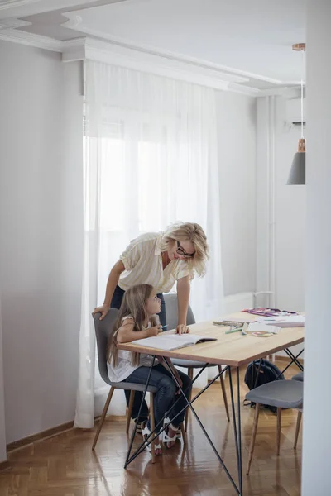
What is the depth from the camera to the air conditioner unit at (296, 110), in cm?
625.4
